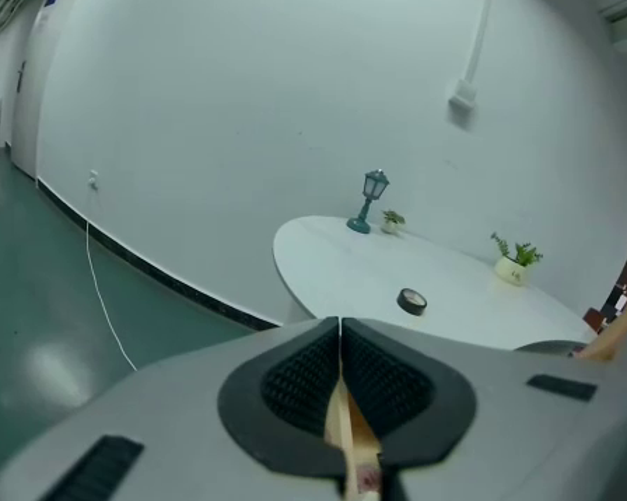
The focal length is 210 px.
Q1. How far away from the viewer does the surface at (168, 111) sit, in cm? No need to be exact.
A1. About 76 cm from the camera.

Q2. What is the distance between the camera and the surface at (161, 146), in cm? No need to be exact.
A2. Estimated at 83 cm.

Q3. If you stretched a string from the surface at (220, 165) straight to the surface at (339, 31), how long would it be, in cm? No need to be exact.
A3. I get 72 cm.

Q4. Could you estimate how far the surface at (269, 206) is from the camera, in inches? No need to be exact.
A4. 33 in from the camera.

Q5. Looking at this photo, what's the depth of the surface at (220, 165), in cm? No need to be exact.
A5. Around 81 cm.

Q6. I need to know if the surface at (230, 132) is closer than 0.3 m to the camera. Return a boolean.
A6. false

